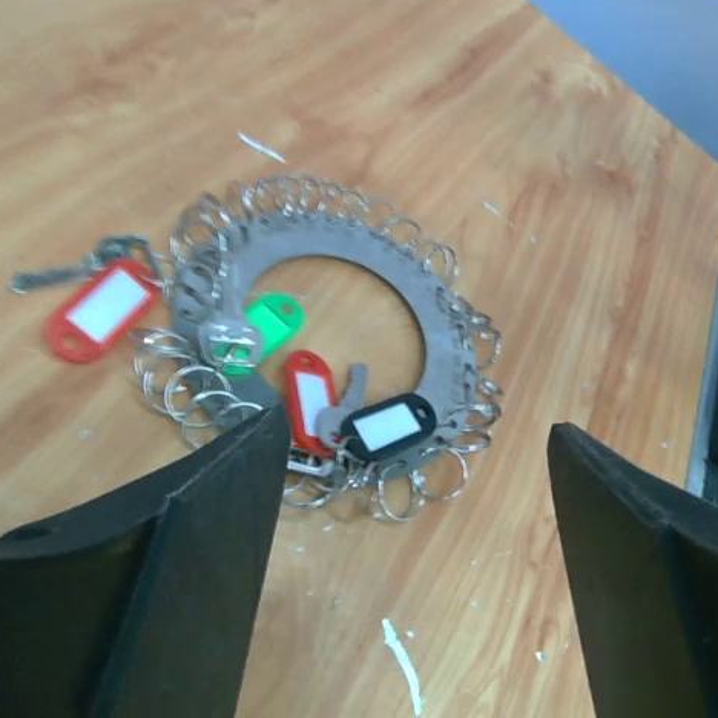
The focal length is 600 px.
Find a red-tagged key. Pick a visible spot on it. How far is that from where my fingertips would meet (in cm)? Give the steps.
Where the fingertips would meet: pixel (414, 429), depth ≈ 14.9 cm
Red-tagged key: pixel (82, 330), depth ≈ 21.8 cm
Forward = object depth − fingertip depth = 21.8 − 14.9 = 6.9 cm
Right of the fingertips ≈ -12.2 cm
Down from the fingertips ≈ -2.8 cm
Total distance = √(forward² + right² + down²) = √(6.9² + (-12.2)² + (-2.8)²) = 14.3 cm
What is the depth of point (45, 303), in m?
0.221
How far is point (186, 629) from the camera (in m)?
0.087
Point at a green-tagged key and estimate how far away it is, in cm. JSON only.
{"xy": [276, 315], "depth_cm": 25.7}
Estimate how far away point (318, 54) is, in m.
0.368
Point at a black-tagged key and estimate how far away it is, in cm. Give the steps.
Position in the image: (379, 430)
Edge pixels: (377, 404), (401, 450)
Span in pixels = √((401 − 377)² + (450 − 404)²) = 52 px
Physical span ≈ 2.2 cm
Depth = focal length × physical span / span in pixels = 600 × 2.2 / 52 = 25.4 cm
